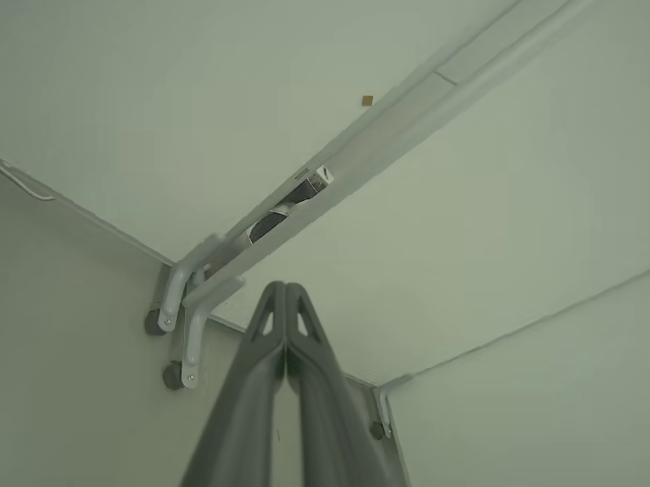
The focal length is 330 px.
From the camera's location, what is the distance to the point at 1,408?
0.387m

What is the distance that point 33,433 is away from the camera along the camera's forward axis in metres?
0.398

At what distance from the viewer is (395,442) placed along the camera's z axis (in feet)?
3.588

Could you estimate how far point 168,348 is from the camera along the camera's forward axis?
631 mm
